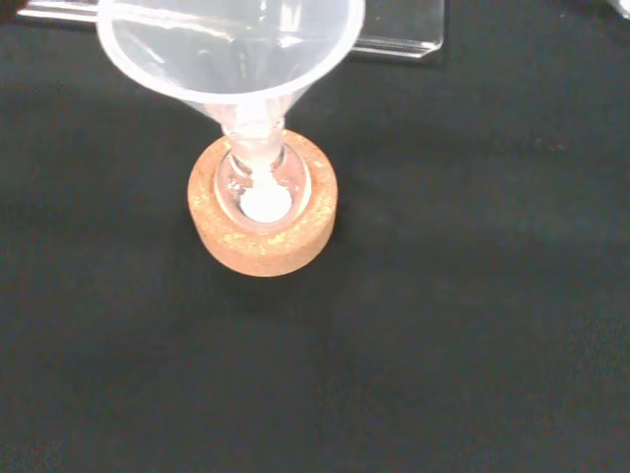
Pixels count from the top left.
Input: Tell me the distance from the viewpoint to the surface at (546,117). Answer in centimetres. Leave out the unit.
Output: 38.2
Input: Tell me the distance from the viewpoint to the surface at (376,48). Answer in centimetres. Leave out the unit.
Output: 39.8
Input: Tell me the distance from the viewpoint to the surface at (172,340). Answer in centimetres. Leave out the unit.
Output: 31.4
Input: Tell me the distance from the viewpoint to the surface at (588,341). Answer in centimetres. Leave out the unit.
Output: 32.4
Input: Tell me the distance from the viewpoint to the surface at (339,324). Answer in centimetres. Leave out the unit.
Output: 32.1
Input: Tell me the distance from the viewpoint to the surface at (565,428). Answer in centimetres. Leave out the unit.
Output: 30.5
